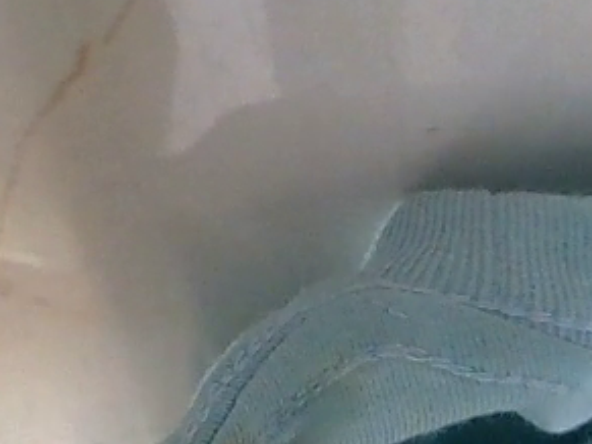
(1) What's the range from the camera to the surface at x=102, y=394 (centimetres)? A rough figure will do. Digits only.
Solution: 11
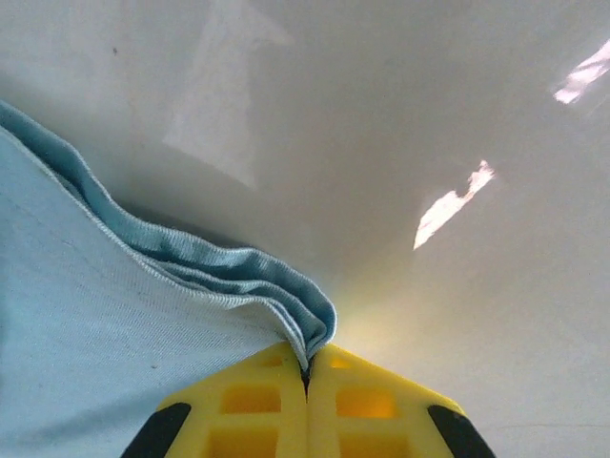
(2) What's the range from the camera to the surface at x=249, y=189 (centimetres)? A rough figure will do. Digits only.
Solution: 7
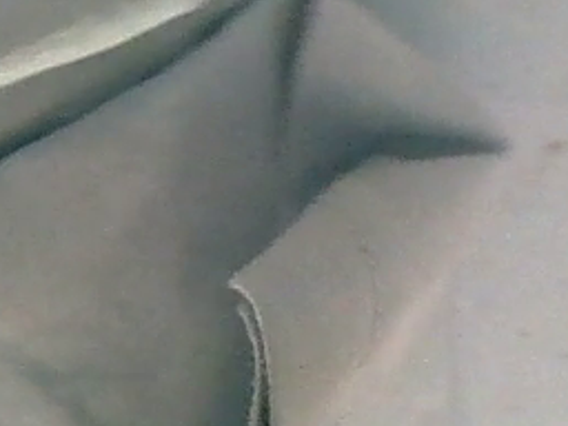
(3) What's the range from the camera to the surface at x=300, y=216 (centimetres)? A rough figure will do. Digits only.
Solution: 13
